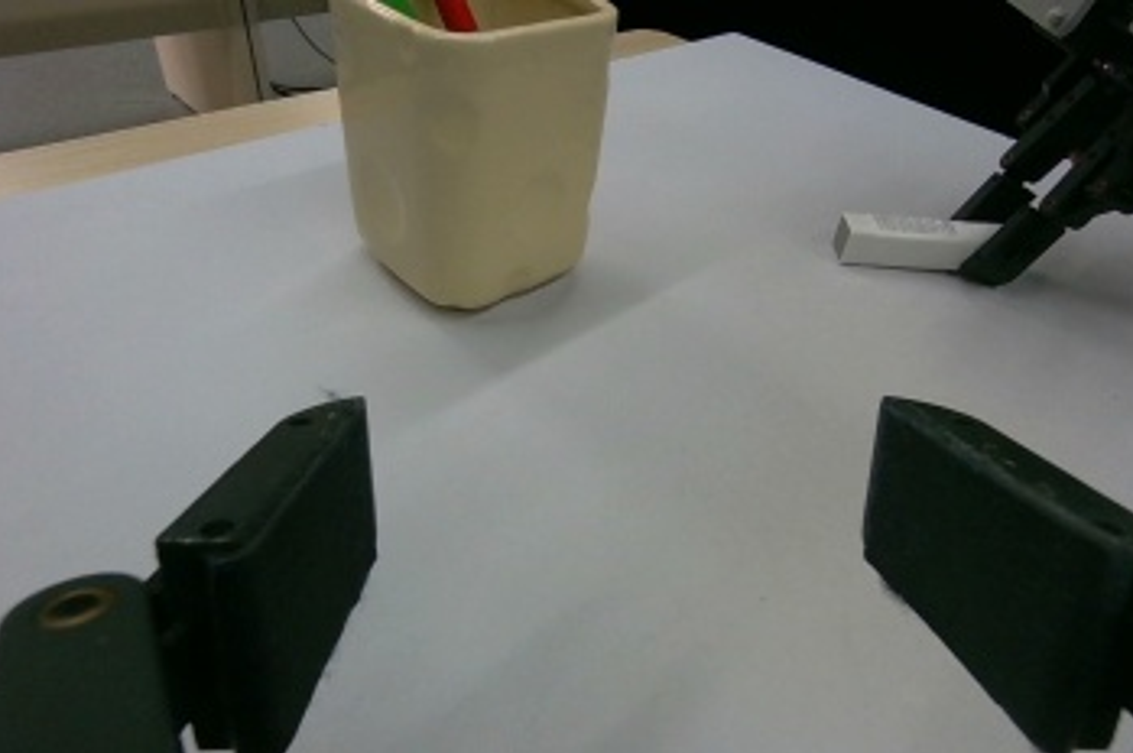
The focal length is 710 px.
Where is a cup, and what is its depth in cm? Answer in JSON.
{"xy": [475, 147], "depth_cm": 23.5}
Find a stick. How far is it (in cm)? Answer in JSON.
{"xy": [907, 241], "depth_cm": 34.0}
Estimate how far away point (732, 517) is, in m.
0.231
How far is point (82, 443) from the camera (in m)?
0.227
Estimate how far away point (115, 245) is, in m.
0.309
